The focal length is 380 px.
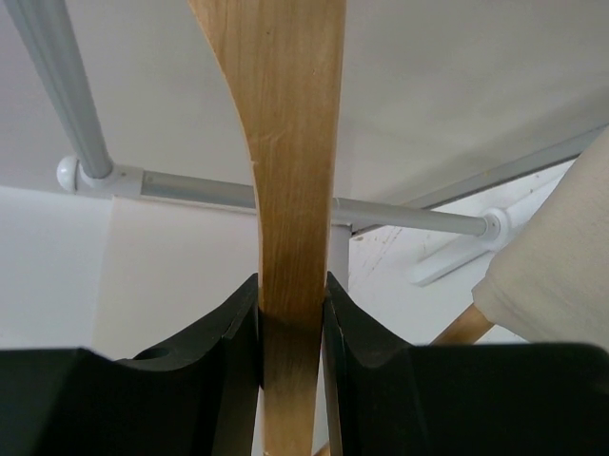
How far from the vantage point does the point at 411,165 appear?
533mm

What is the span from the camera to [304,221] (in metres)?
0.098

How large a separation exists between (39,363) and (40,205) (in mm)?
890

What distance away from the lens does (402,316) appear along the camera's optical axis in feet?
2.249

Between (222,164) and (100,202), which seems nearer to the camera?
(222,164)

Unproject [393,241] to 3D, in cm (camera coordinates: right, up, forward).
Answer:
(17.2, -2.2, 74.6)

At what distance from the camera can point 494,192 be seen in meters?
0.522

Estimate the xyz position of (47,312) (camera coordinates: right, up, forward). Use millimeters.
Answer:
(-511, -161, 733)

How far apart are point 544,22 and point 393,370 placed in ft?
0.998

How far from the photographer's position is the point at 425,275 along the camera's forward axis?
0.619 metres

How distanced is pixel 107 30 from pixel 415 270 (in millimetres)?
546

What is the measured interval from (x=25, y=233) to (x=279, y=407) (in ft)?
2.707

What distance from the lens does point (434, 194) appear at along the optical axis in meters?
0.637

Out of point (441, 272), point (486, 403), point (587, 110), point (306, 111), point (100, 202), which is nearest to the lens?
point (486, 403)

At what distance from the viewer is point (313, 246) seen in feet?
0.336

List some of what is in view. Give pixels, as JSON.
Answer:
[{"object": "cloth", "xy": [561, 256]}]

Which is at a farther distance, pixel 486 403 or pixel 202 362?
pixel 202 362

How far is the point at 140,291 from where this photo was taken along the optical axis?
0.799 meters
